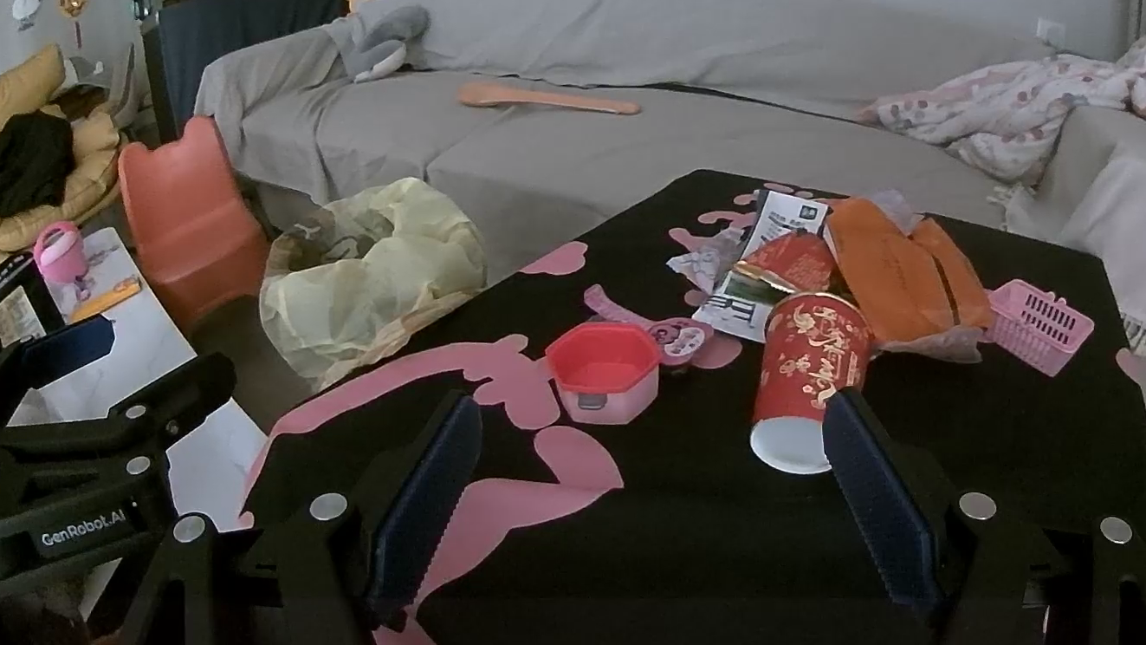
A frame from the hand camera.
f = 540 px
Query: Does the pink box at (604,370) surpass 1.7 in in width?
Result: Yes.
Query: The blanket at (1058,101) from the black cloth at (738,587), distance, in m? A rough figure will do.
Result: Roughly 0.89 m.
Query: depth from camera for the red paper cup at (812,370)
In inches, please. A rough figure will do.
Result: It's about 10 in away.
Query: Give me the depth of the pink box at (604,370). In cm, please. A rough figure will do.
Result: I'd say 33 cm.
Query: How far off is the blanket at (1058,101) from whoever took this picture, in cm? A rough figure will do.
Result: Roughly 67 cm.
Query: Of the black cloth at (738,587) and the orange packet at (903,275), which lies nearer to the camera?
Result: Closer: the black cloth
